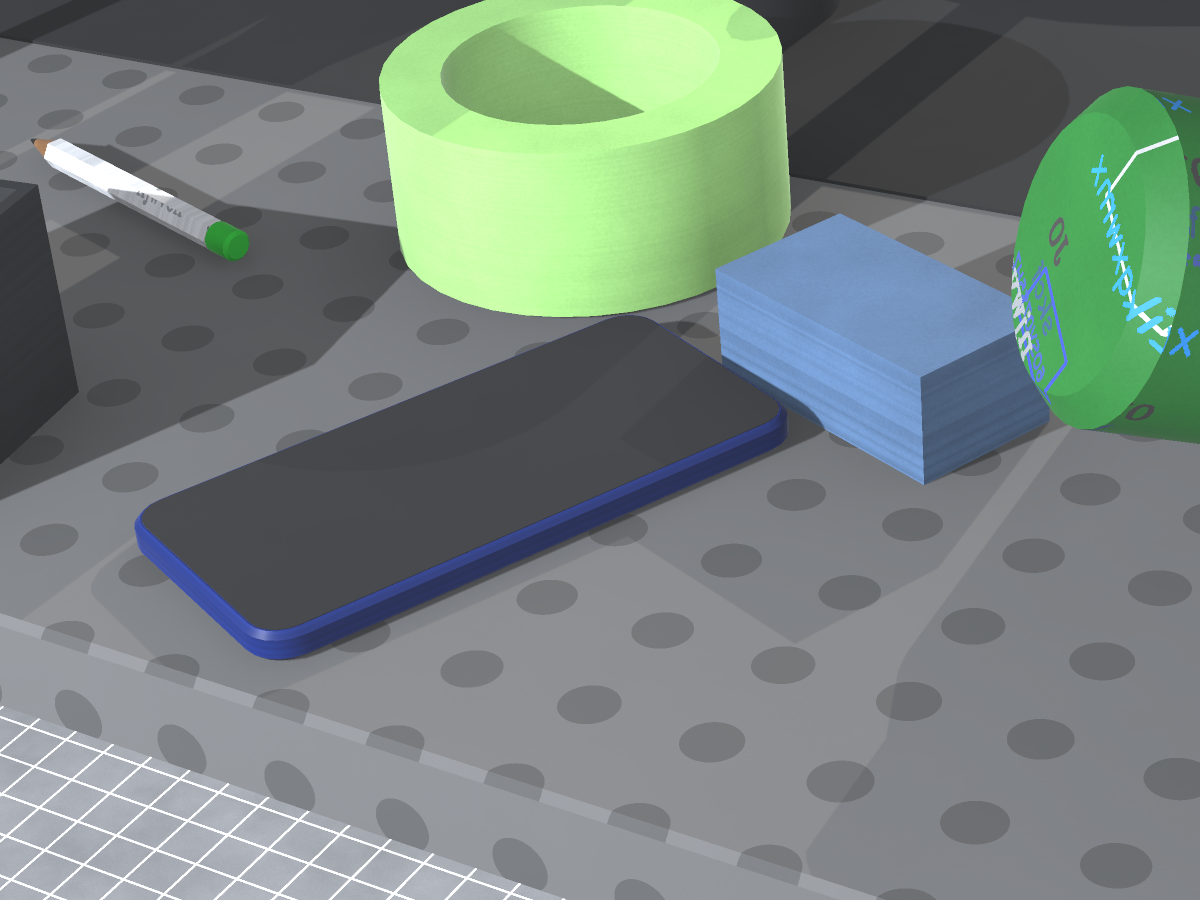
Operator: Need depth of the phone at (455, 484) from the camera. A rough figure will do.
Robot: Around 748 millimetres.
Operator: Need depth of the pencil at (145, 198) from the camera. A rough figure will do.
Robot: Around 895 millimetres.
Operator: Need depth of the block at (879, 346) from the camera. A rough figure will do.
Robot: Around 744 millimetres.
